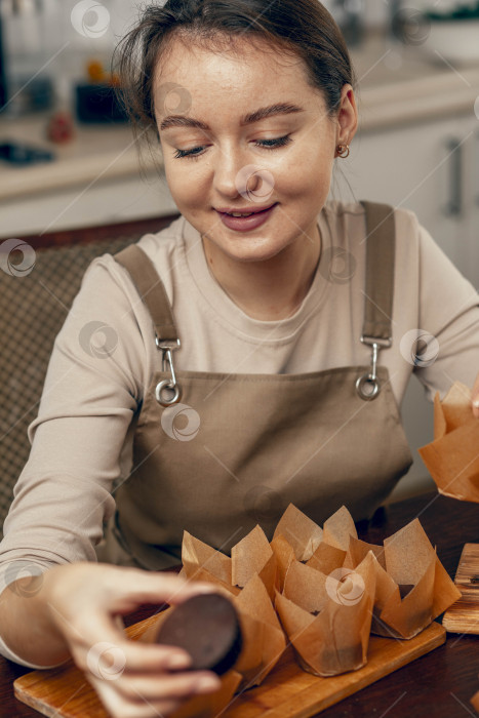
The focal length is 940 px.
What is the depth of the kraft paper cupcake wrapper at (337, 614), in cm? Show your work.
Edges: (370, 553), (314, 674)
Real size ≈ 10.0 cm
Size in the image = √((370 − 314)² + (674 − 553)²) = 133 px
Distance = focal length × real size / size in the image = 940 × 10.0 / 133 = 70.7 cm
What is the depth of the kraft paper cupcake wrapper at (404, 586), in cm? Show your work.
Edges: (393, 534), (421, 631)
Real size ≈ 8.2 cm
Size in the image = √((421 − 393)² + (631 − 534)²) = 101 px
Distance = focal length × real size / size in the image = 940 × 8.2 / 101 = 76.3 cm
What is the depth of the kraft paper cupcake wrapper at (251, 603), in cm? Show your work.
Edges: (240, 541), (260, 683)
Real size ≈ 11.7 cm
Size in the image = √((260 − 240)² + (683 − 541)²) = 143 px
Distance = focal length × real size / size in the image = 940 × 11.7 / 143 = 76.9 cm
